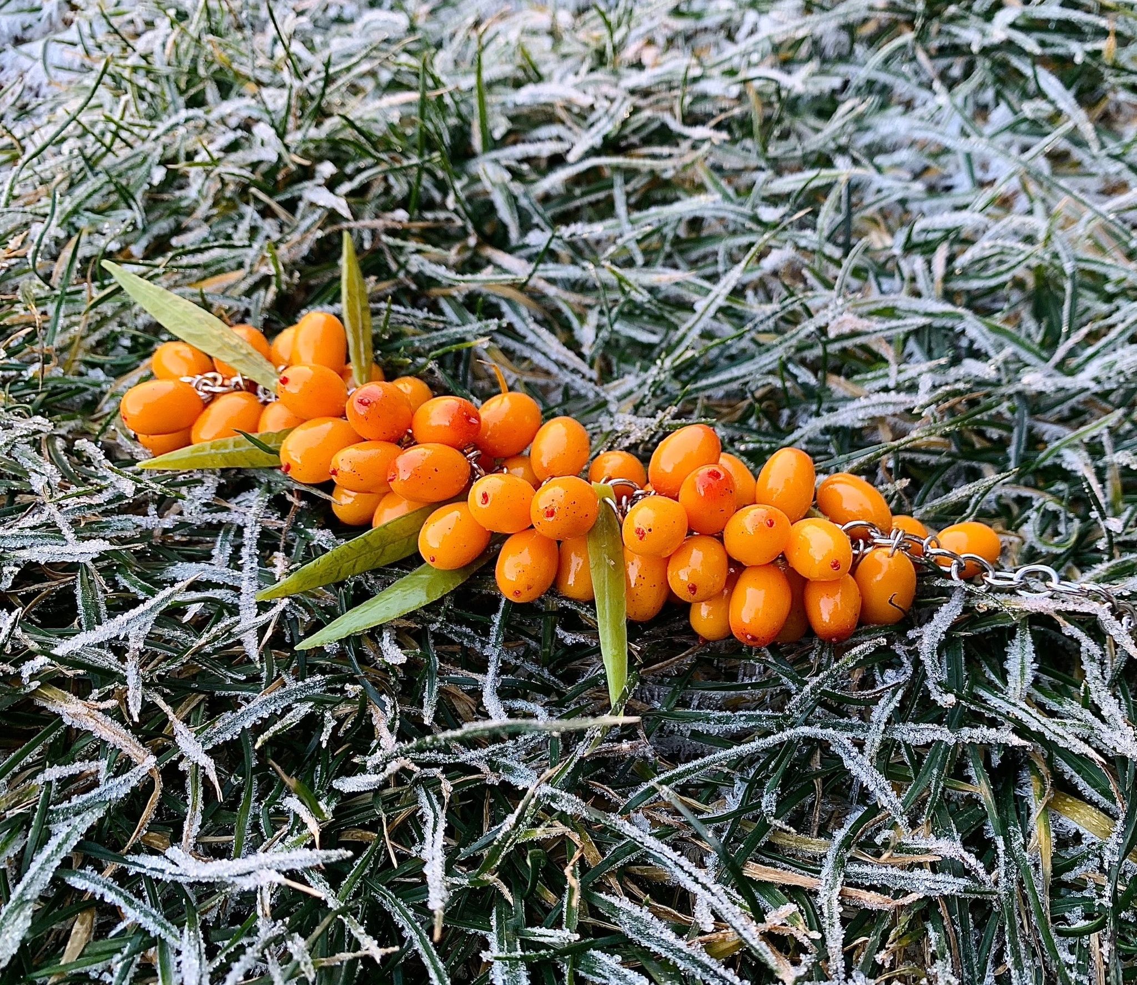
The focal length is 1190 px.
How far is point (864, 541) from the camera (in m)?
0.157
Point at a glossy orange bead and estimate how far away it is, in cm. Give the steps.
Position in the image: (760, 605)
Edges: (749, 645), (769, 564)
Span in pixels = √((769 − 749)² + (645 − 564)²) = 83 px
True span ≈ 1.0 cm
Distance = focal length × true span ÷ span in pixels = 1190 × 1.0 ÷ 83 = 14.3 cm
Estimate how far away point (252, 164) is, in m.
0.199
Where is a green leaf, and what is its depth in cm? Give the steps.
Position in the image: (608, 592)
Edges: (599, 482), (615, 705)
Span in pixels = √((615 − 599)² + (705 − 482)²) = 224 px
True span ≈ 2.8 cm
Distance = focal length × true span ÷ span in pixels = 1190 × 2.8 ÷ 224 = 14.9 cm
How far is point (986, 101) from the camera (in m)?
0.222
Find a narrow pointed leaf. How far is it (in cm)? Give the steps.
Position in the image: (196, 326)
Edges: (102, 263), (275, 381)
Span in pixels = √((275 − 102)² + (381 − 263)²) = 209 px
True span ≈ 3.0 cm
Distance = focal length × true span ÷ span in pixels = 1190 × 3.0 ÷ 209 = 17.1 cm
